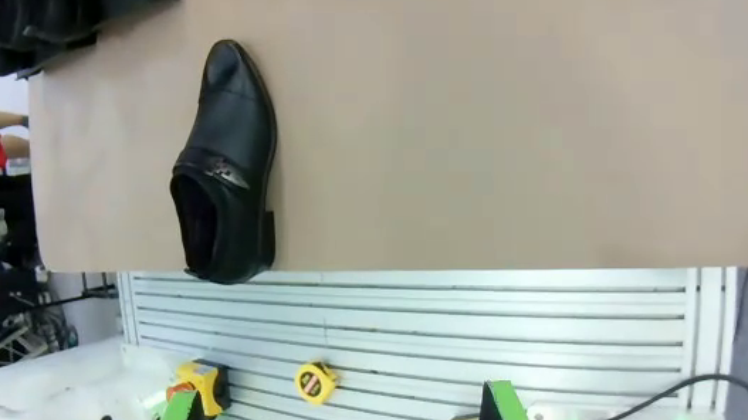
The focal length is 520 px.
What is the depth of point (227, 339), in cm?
85.2
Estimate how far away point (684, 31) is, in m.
0.322
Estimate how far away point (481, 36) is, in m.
0.421
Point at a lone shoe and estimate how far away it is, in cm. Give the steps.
Position in the image: (227, 162)
Endpoints: (176, 161), (273, 162)
Span in the image = √((273 - 176)² + (162 - 161)²) = 97 px
True span ≈ 10.4 cm
Distance from the camera = focal length · true span / span in the image = 520 · 10.4 / 97 = 55.8 cm
